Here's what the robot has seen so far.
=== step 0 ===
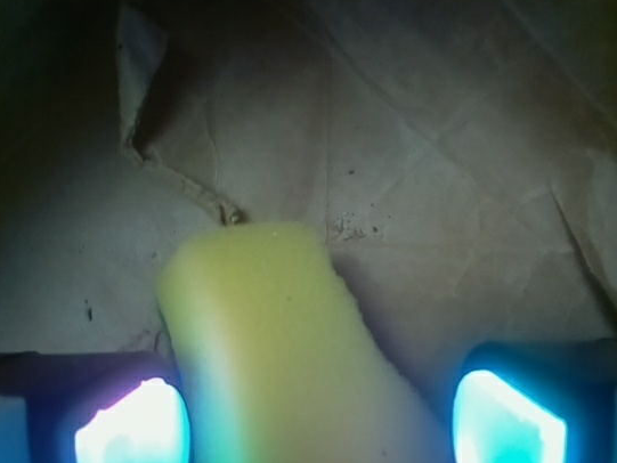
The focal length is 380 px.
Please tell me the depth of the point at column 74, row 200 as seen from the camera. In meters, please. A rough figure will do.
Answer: Maybe 0.09 m.
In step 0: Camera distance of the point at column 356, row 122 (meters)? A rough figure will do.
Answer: 0.09 m from the camera.
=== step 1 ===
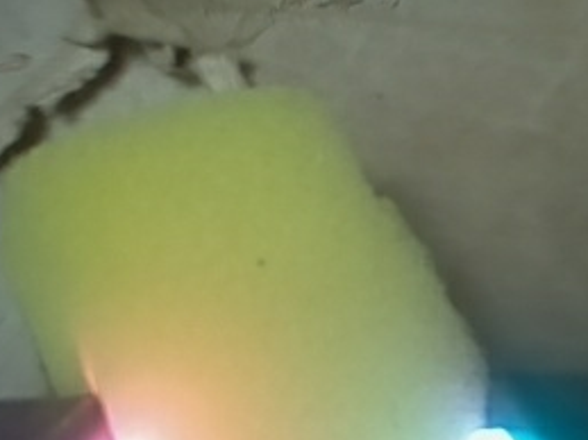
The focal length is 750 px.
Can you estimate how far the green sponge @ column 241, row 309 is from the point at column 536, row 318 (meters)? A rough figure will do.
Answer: Roughly 0.03 m.
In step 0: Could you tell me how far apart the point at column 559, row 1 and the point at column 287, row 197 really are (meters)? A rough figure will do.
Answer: approx 0.07 m
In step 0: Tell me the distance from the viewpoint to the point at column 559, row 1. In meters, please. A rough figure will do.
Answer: I'd say 0.07 m.
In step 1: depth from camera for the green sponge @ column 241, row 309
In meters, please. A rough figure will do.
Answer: It's about 0.08 m away.
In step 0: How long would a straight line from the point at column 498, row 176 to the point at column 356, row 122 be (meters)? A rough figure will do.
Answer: Somewhere around 0.04 m.
